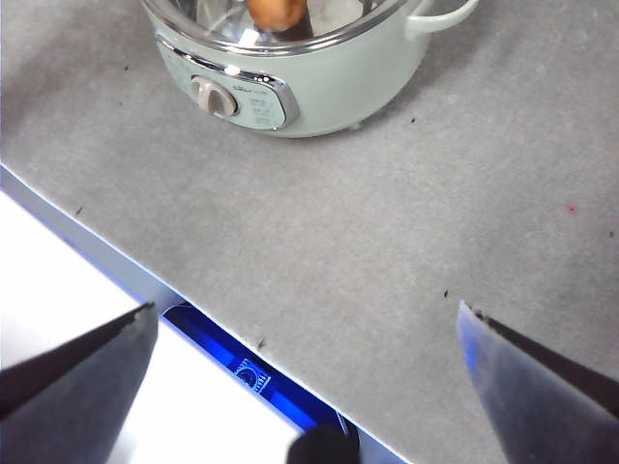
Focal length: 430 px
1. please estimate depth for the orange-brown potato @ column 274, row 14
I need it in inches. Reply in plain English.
The orange-brown potato @ column 274, row 14 is at a depth of 14.4 inches.
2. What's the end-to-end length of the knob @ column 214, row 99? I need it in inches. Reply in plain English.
At full length, the knob @ column 214, row 99 measures close to 1.5 inches.
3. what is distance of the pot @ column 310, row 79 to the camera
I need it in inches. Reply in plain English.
From the look of it, the pot @ column 310, row 79 is 12.7 inches from the camera.
